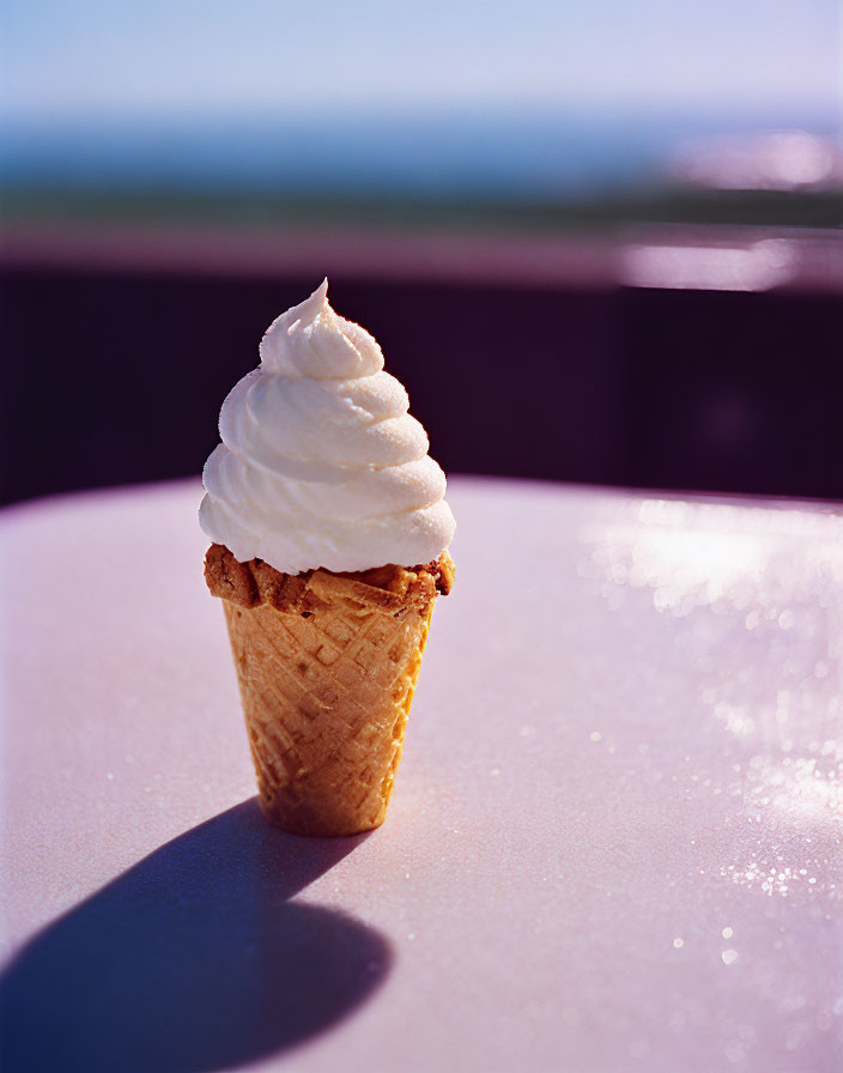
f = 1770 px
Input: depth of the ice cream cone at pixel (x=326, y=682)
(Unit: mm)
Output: Approximately 443 millimetres.
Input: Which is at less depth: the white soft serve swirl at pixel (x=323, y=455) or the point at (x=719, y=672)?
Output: That's the white soft serve swirl at pixel (x=323, y=455).
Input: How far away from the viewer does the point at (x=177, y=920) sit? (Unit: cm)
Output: Around 40.1 centimetres.
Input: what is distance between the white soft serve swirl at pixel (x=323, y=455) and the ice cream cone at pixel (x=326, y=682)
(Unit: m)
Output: About 0.058 metres, straight-line.
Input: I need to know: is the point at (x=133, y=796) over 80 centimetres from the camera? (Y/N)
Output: N.
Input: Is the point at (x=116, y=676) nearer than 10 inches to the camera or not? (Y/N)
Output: N.
